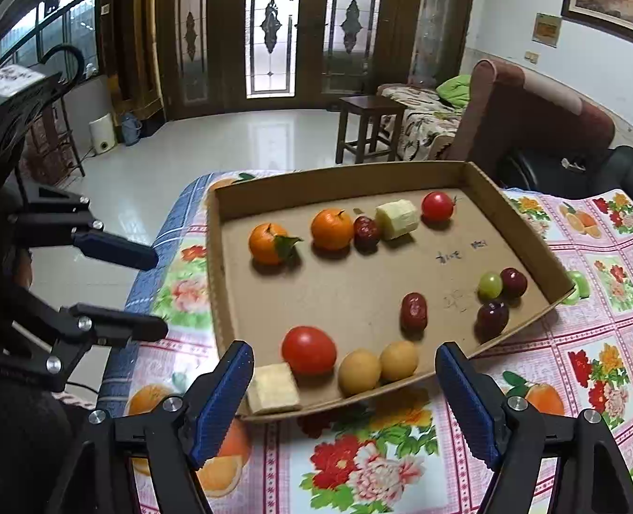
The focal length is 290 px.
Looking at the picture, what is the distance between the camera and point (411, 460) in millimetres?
142

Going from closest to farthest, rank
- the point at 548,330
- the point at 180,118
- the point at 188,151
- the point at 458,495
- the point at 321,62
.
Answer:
the point at 458,495 < the point at 548,330 < the point at 188,151 < the point at 321,62 < the point at 180,118

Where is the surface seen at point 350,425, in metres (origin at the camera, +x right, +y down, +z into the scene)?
(0.020, 0.106, 0.161)

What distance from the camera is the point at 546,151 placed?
106.1 centimetres

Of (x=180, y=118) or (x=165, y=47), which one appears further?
(x=180, y=118)

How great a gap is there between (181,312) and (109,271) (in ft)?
4.64

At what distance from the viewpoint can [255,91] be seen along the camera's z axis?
2.67 meters

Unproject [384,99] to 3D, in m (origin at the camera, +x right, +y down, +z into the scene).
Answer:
(0.433, -1.070, 1.713)

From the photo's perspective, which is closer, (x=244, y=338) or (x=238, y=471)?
(x=238, y=471)

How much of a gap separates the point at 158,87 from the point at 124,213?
5.968 ft

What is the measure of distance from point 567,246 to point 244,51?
3.10 m

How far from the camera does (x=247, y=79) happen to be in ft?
8.43

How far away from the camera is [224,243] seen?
259 mm

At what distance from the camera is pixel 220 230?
25.5 centimetres

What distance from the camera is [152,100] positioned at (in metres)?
2.38

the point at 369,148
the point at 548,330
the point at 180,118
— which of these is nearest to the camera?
the point at 548,330

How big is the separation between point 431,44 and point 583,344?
3.29 meters

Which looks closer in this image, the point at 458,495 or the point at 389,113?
the point at 458,495

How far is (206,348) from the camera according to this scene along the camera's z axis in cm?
19.0

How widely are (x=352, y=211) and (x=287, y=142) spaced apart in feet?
7.08

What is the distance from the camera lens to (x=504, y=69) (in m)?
0.83

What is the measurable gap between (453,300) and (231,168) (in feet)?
6.52

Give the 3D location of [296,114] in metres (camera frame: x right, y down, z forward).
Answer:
(-0.227, -1.466, 2.732)
